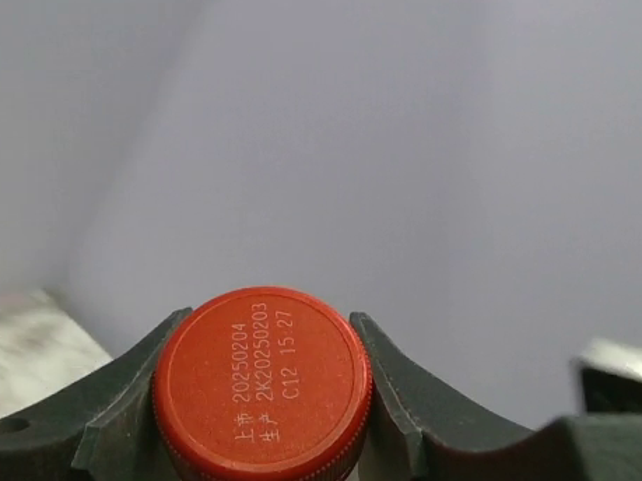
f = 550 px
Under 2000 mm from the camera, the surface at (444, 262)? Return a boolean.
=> True
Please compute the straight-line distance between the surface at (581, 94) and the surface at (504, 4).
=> Approximately 133 mm.
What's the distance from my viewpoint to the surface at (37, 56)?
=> Approximately 585 mm.
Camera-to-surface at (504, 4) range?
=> Approximately 632 mm.
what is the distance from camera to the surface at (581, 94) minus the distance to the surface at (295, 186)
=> Approximately -133 mm.
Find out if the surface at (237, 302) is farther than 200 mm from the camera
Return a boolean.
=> False
